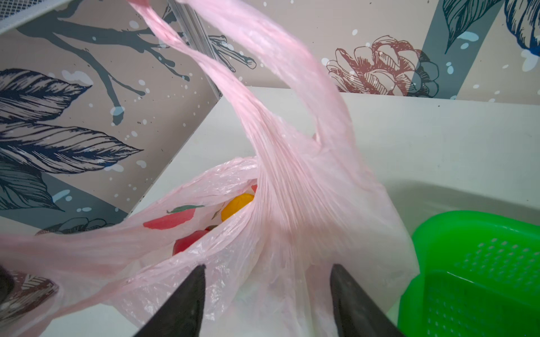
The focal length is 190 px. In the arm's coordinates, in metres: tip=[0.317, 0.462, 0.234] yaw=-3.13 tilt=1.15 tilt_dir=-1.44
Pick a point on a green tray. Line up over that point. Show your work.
Green tray: at (473, 294)
Where the gripper would land: (311, 307)
Error right in the image ≈ 0.194 m
Error up in the image ≈ 0.010 m
Image right, in the arm's axes = (cos(yaw), sin(yaw)) = (cos(-3.13), sin(-3.13)) = (-1.000, -0.012)
Image up, in the arm's axes = (-sin(yaw), cos(yaw)) = (0.012, -1.000)
Move = error right × image right + error up × image up = 0.194 × (-1.000, -0.012) + 0.010 × (0.012, -1.000) = (-0.194, -0.012) m
Target = tip + move = (0.317, 0.462) + (-0.194, -0.012) = (0.123, 0.450) m
Length of the move = √((-0.194)² + (-0.012)²) = 0.194 m
Lined up before moving (within 0.02 m)? 0.194 ≥ 0.02, so no
